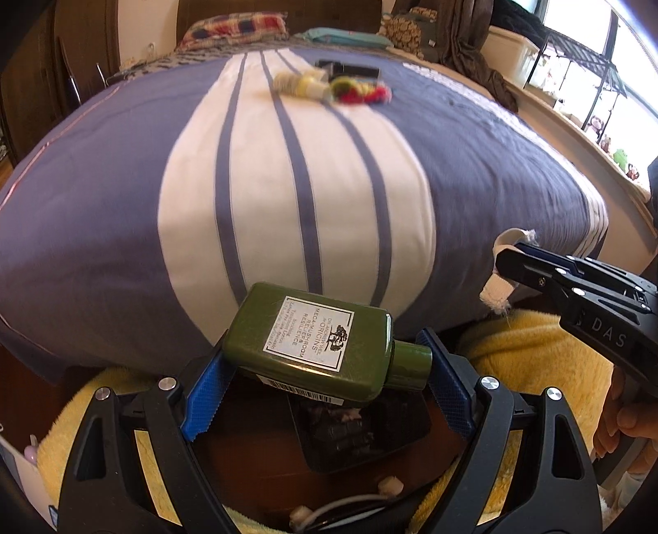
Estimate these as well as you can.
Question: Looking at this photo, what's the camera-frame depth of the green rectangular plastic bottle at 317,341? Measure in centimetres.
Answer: 9.0

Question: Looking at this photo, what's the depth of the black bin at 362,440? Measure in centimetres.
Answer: 45.3

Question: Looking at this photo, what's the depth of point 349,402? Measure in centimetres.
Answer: 8.6

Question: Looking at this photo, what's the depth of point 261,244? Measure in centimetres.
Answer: 15.8

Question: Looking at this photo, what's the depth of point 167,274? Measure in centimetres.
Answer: 14.7

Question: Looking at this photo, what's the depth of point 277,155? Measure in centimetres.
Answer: 16.7

